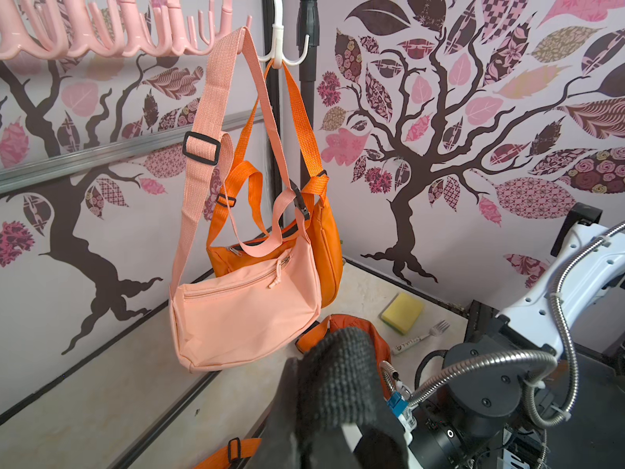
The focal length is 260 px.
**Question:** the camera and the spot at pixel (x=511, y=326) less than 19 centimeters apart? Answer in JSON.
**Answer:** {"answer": false}

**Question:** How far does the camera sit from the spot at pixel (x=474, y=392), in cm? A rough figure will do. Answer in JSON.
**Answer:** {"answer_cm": 24}

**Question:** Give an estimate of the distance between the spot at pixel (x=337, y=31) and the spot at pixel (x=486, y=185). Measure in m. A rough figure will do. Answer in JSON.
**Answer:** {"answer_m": 0.55}

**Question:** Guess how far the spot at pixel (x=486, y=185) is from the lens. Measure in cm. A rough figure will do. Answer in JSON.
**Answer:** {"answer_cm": 67}

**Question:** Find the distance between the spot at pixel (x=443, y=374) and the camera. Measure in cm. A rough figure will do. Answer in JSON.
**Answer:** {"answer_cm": 25}

